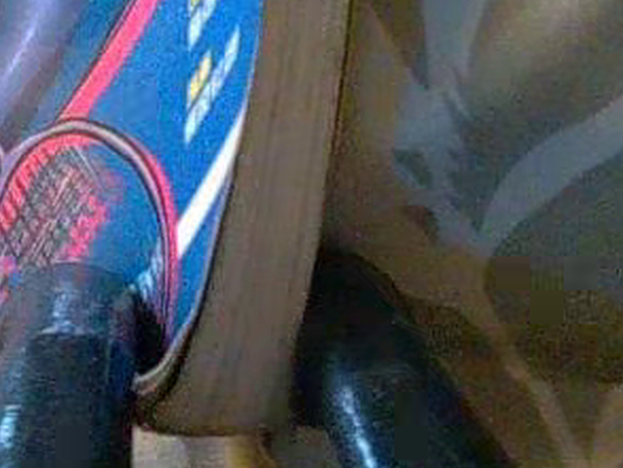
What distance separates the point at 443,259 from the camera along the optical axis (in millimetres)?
92

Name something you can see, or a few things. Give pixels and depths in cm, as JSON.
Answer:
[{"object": "grey floral bedsheet", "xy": [573, 102], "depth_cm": 8.5}, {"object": "comic book", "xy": [87, 37], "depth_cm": 10.8}]

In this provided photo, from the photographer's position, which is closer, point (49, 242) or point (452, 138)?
point (452, 138)

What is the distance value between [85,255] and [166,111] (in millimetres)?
21

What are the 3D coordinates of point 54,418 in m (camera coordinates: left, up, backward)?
(0.020, -0.014, -0.062)

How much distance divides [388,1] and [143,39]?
2.9 centimetres

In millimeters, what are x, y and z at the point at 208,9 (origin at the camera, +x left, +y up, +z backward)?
(11, 23, -88)

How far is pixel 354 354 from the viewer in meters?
0.07

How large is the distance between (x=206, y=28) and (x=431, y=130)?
0.083ft

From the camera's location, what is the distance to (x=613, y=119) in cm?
8.5

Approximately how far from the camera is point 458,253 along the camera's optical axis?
0.302ft

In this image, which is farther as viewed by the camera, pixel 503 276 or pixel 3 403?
pixel 503 276

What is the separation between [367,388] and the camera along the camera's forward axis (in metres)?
0.07

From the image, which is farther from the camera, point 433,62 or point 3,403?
point 433,62

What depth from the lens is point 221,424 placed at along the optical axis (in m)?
0.08

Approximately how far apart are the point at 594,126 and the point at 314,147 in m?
0.03

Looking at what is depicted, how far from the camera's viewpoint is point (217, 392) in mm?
83

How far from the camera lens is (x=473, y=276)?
9.3cm
